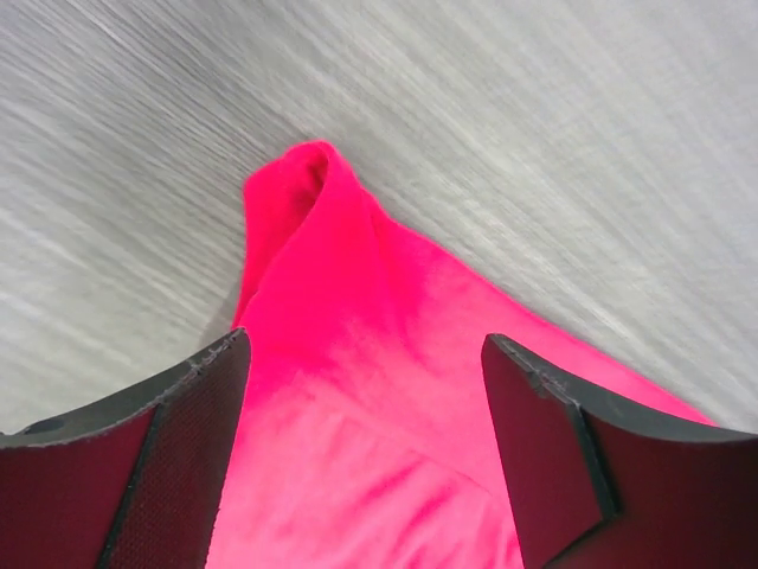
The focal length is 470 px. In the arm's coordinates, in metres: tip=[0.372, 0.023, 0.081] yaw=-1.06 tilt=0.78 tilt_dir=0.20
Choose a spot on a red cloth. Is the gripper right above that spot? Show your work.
Red cloth: at (367, 462)
Going straight down, the gripper lands at: (330, 309)
Error right in the image ≈ 0.019 m
Error up in the image ≈ -0.079 m
Image right, in the arm's axes = (cos(yaw), sin(yaw)) = (cos(-1.06), sin(-1.06)) = (0.489, -0.872)
Image up, in the arm's axes = (-sin(yaw), cos(yaw)) = (0.872, 0.489)
Move = error right × image right + error up × image up = 0.019 × (0.489, -0.872) + (-0.079) × (0.872, 0.489) = (-0.060, -0.055) m
Target = tip + move = (0.372, 0.023) + (-0.060, -0.055) = (0.312, -0.032) m
Distance to move = √((-0.060)² + (-0.055)²) = 0.081 m
Lined up (within 0.02 m)? 0.081 ≥ 0.02, so no
